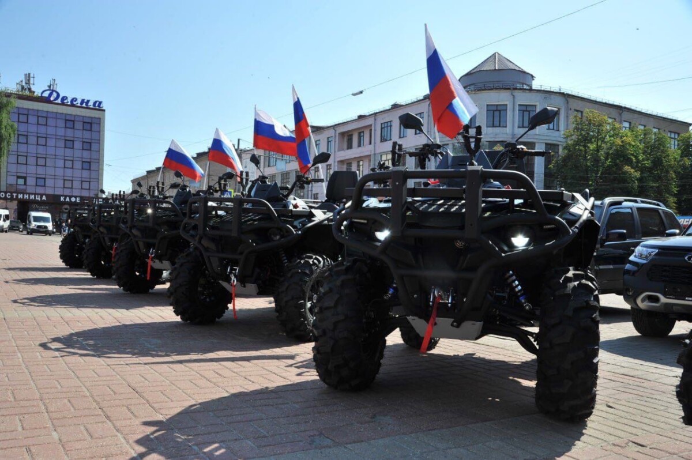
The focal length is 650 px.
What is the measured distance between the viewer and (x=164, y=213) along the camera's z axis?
10.3 metres

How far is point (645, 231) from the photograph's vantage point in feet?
34.0

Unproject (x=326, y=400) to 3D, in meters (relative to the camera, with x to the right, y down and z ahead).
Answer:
(-0.14, 1.17, 4.45)

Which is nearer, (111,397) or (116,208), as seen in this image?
(111,397)

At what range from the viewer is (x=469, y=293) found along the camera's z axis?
4.05 m

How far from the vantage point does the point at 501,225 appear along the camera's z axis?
4.02 metres

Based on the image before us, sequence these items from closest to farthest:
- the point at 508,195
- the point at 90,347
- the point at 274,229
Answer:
the point at 508,195 → the point at 90,347 → the point at 274,229

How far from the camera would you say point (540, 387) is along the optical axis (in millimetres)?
4074

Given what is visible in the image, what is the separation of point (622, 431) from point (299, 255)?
4367 millimetres

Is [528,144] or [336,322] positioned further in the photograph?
[528,144]

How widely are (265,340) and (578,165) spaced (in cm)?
3985

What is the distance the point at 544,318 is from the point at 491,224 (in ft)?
2.30

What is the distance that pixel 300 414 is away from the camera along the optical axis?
407 cm

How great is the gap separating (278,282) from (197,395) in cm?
263

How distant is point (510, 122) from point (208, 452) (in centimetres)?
4643

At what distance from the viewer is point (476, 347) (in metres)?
6.84

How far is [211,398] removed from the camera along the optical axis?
14.5 feet

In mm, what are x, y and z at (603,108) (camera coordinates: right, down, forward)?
(20938, -9918, 52594)

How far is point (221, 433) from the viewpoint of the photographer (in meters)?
3.65

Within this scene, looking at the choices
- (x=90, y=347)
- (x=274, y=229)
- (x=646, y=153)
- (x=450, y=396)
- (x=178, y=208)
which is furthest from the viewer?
(x=646, y=153)

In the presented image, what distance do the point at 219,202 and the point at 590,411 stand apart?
478cm

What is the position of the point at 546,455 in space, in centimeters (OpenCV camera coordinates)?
(108, 122, 349)
